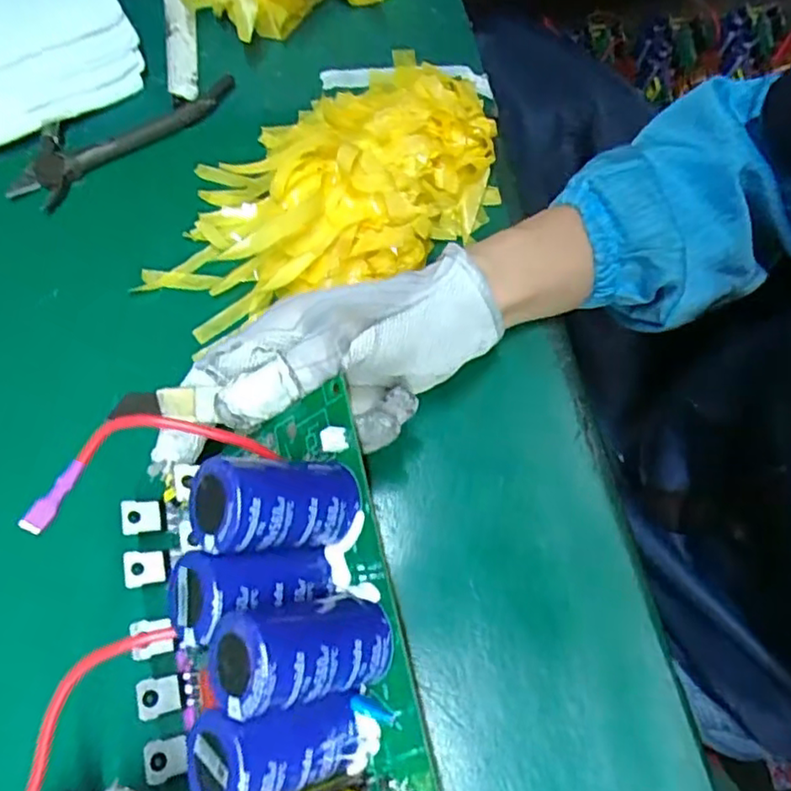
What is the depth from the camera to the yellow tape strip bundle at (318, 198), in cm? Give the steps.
Edge pixels: (135, 290), (482, 92)
Physical size across the view: about 23.1 cm
Size in the image = sqrt((482 - 135)^2 + (290 - 92)^2) = 400 px
Focal length: about 650 px
Distance from the camera = focal length * physical size / size in the image = 650 * 23.1 / 400 = 37.5 cm
